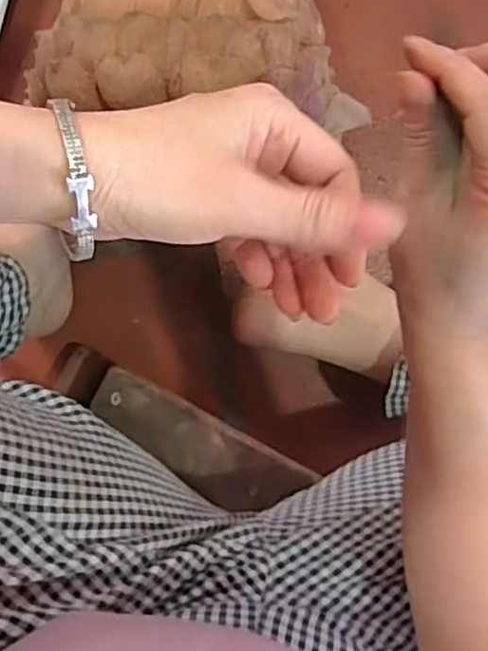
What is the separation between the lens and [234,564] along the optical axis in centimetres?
40.5

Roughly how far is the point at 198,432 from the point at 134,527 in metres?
0.157

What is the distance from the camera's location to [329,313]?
0.837ft

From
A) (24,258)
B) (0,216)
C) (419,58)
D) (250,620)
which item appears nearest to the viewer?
(0,216)

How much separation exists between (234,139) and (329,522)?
0.286m

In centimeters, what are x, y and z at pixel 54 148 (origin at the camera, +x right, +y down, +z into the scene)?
(-6.2, -5.8, 20.7)

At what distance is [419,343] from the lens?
0.315 meters

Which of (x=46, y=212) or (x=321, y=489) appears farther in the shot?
(x=321, y=489)

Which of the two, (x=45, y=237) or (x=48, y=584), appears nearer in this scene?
(x=48, y=584)

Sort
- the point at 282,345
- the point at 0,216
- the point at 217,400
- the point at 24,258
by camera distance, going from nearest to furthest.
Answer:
the point at 0,216 < the point at 24,258 < the point at 282,345 < the point at 217,400

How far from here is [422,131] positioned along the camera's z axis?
0.268 meters

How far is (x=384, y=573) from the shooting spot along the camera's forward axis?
41.6 cm

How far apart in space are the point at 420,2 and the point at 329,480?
418 millimetres

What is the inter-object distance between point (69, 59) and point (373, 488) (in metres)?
0.338

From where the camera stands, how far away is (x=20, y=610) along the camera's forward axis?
1.004 ft

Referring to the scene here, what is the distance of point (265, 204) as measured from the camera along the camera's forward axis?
21.8 cm

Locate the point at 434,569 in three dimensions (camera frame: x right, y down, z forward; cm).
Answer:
(9.5, 11.9, 35.7)

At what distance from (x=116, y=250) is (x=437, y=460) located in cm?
34.2

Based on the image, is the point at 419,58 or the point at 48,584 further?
the point at 48,584

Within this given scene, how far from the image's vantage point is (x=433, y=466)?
0.340m

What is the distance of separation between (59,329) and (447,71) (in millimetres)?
428

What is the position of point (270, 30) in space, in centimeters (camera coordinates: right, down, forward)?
(1.6, -17.5, 36.8)

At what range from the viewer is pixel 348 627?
0.397m
